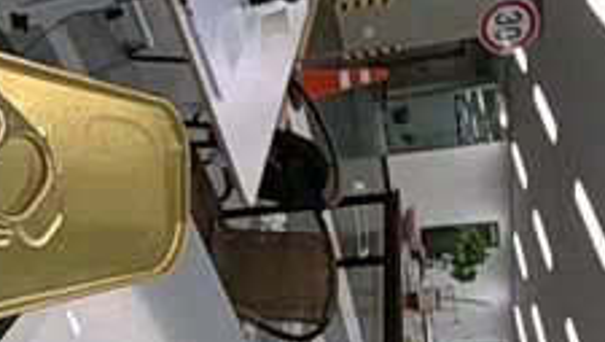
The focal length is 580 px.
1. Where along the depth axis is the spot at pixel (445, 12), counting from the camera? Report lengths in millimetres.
Looks like 7609mm.
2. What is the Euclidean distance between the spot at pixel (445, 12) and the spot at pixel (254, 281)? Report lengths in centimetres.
That's roughly 659.8cm.
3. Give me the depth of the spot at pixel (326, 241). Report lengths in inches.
The spot at pixel (326, 241) sits about 73.8in away.
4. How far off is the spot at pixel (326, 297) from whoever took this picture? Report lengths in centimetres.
The depth is 172.6cm.
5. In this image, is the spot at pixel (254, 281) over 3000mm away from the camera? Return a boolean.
False
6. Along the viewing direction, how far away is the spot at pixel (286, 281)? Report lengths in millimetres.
That's 1769mm.
